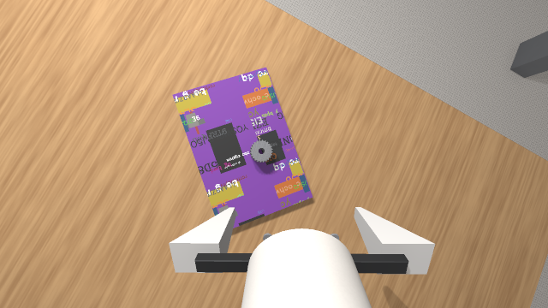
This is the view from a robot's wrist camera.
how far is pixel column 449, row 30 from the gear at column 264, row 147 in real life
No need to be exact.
138 cm
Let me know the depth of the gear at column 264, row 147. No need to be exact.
27 cm
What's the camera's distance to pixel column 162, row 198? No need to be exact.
28 cm
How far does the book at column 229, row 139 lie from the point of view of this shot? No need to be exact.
28 cm
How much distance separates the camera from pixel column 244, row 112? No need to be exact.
29 cm
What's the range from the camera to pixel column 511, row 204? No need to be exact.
34 cm
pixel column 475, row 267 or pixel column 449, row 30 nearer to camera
pixel column 475, row 267
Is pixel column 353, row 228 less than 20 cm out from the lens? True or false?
false
